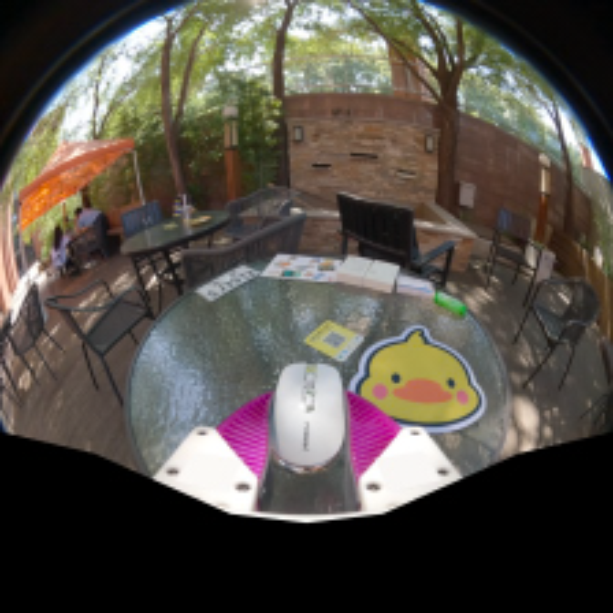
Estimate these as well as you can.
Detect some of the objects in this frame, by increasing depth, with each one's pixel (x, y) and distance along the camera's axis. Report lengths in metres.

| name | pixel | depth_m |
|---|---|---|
| yellow duck mouse pad | [414, 379] | 0.357 |
| round glass patio table | [201, 362] | 0.400 |
| yellow card | [335, 340] | 0.445 |
| green bottle | [441, 299] | 0.521 |
| sticker sheet | [310, 269] | 0.683 |
| gray wicker chair | [283, 236] | 0.972 |
| black metal chair | [384, 231] | 1.044 |
| black metal chair | [269, 203] | 2.318 |

